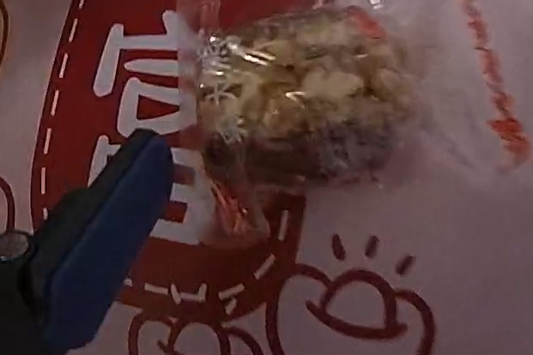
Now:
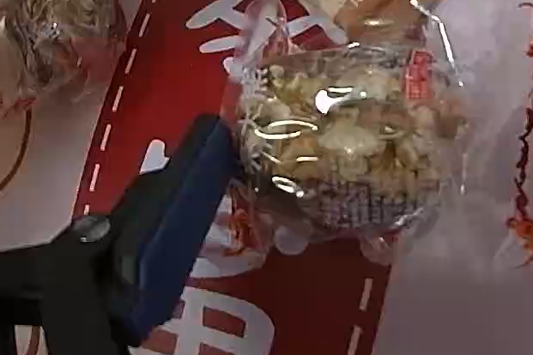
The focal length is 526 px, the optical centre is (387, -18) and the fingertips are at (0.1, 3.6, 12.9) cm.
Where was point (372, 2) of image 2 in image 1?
out of view
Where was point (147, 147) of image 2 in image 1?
[109, 31]
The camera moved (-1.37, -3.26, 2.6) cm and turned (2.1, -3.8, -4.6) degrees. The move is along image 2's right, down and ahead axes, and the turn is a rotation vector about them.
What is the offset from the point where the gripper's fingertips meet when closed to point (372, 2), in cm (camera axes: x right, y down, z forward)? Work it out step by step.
Match in image 1: out of view, so can't triangulate
Depth by eye ≈ 14.8 cm
Right of the camera = (x - centre x) * depth / focal length = (372 - 387) * 14.8 / 526 = -0.4 cm
Down from the camera = (y - centre y) * depth / focal length = (2 - (-18)) * 14.8 / 526 = 0.6 cm
From the fingertips = (right, down, depth) - fingertips = (-0.4, 0.6, 14.8) - (0.1, 3.6, 12.9) = (-0.5, -3.0, 1.9) cm
Would closing now pinch that exact spot? no
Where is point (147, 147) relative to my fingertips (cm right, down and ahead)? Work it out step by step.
Match in image 1: (109, 31)
Lens distortion: too large to triangulate
Depth by eye ≈ 13.7 cm
Right of the camera ≈ -7.0 cm
Down from the camera ≈ 4.9 cm
From the fingertips = (right, down, depth) - fingertips = (-7.0, 4.9, 13.7) - (0.1, 3.6, 12.9) = (-7.1, 1.3, 0.8) cm
Would closing now pinch that exact spot? no
